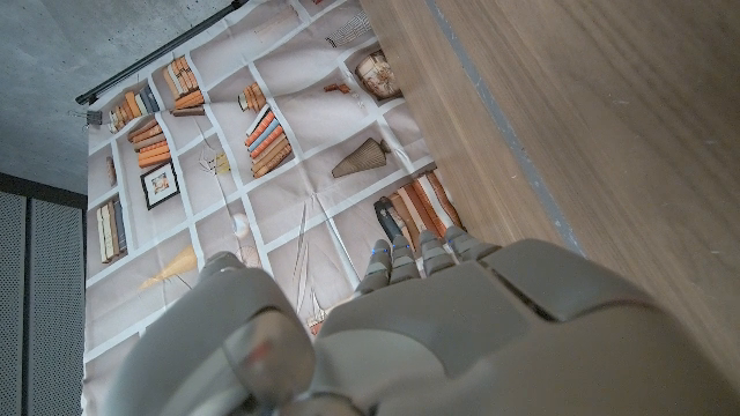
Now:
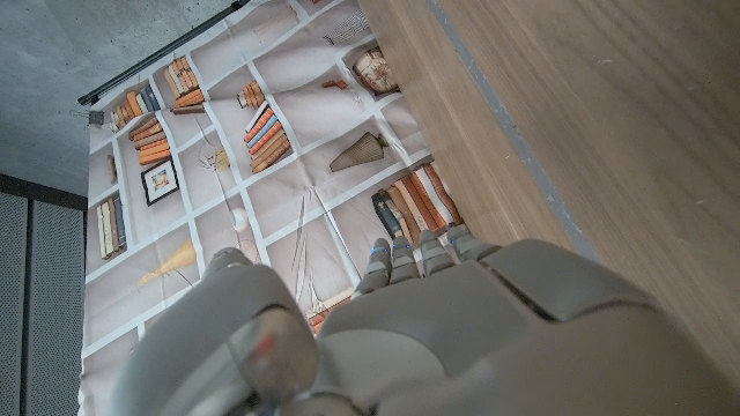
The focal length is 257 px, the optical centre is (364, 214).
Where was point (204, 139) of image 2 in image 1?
[204, 142]
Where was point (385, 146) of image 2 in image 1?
[388, 152]
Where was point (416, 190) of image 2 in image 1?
[419, 197]
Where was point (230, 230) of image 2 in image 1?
[231, 236]
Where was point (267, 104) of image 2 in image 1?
[268, 107]
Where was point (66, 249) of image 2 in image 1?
[65, 247]
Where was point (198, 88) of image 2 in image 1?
[198, 89]
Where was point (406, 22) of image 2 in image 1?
[411, 31]
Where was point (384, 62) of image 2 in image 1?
[387, 66]
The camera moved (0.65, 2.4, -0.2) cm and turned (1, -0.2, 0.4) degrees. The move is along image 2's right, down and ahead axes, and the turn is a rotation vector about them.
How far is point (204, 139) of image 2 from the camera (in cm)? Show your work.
Match in image 1: (204, 142)
Lens distortion: small
With the camera's turn undone = (204, 142) rotated by (-1, 0.2, -0.4) degrees = (206, 148)
Shift in y = 148 − 139 = 9 px, too small to triangulate
Depth ≈ 67.6 cm
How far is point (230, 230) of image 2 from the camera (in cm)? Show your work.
Match in image 1: (231, 236)
Lens distortion: small
With the camera's turn undone = (231, 236) rotated by (-1, 0.2, -0.4) degrees = (232, 241)
Shift in y = 241 − 230 = 11 px
Pixels from centre = 241 − 214 = 27 px
Depth = (focal length × move down − pixels from centre × move ahead) ÷ shift = (257 × 2.4 − 27 × (-0.2)) ÷ 11 = (616.8 − (-5.4)) ÷ 11 = 622.2 ÷ 11 = 56.6 cm
